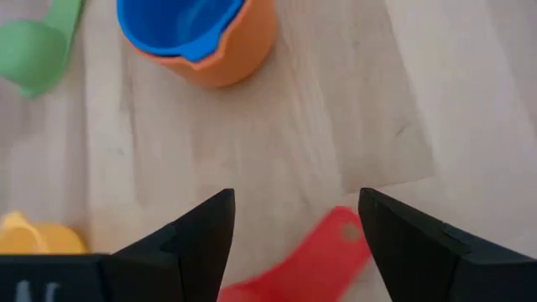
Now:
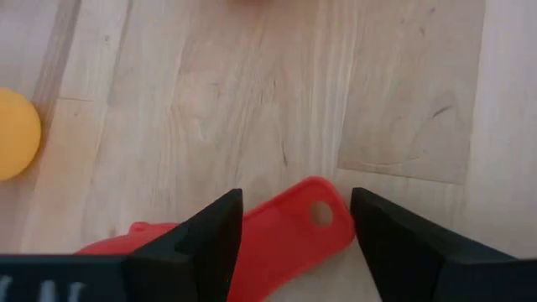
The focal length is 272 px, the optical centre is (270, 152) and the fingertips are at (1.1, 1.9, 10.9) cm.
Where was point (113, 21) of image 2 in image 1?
[122, 138]
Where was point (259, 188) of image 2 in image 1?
[294, 227]
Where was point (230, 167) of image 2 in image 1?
[264, 217]
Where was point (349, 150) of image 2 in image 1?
[349, 177]
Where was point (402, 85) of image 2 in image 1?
[367, 123]
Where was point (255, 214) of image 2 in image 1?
[300, 248]
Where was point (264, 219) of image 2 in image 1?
[309, 249]
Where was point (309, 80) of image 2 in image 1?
[300, 136]
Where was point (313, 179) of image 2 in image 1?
[337, 209]
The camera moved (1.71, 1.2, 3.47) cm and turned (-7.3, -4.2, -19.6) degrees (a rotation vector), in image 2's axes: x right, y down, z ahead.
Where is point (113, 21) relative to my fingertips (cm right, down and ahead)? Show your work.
In image 1: (122, 138)
Lens distortion: small
Corrected for the turn = (122, 138) rotated by (7.3, 4.2, 19.6) degrees = (162, 59)
Parallax in x = 162 − 113 = 49 px
Pixels from centre = 162 − 270 = -108 px
Depth = (focal length × move right − pixels from centre × move ahead) ÷ parallax = (272 × 1.71 − (-108) × 3.47) ÷ 49 = (465.12 − (-374.76)) ÷ 49 = 839.88 ÷ 49 = 17.1 cm
Right of the camera = (x − centre x) × depth ÷ focal length = (113 − 270) × 17.1 ÷ 272 = -9.9 cm
Down from the camera = (y − centre y) × depth ÷ focal length = (21 − 152) × 17.1 ÷ 272 = -8.2 cm
Offset = (right, down, depth) − fingertips = (-9.9, -8.2, 17.1) − (1.1, 1.9, 10.9) = (-11.0, -10.1, 6.2) cm
Is that point where the fingertips would close? no
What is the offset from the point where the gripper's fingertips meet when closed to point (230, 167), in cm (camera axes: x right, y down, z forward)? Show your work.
In image 1: (264, 217)
Lens distortion: small
Corrected for the turn = (264, 217) rotated by (7.3, 4.2, 19.6) degrees = (268, 180)
Parallax in x = 268 − 230 = 38 px
Pixels from centre = 268 − 270 = -2 px
Depth = (focal length × move right − pixels from centre × move ahead) ÷ parallax = (272 × 1.71 − (-2) × 3.47) ÷ 38 = (465.12 − (-6.94)) ÷ 38 = 472.06 ÷ 38 = 12.4 cm
Right of the camera = (x − centre x) × depth ÷ focal length = (230 − 270) × 12.4 ÷ 272 = -1.8 cm
Down from the camera = (y − centre y) × depth ÷ focal length = (167 − 152) × 12.4 ÷ 272 = 0.7 cm
Offset = (right, down, depth) − fingertips = (-1.8, 0.7, 12.4) − (1.1, 1.9, 10.9) = (-2.9, -1.2, 1.5) cm
Is that point where the fingertips would close? no
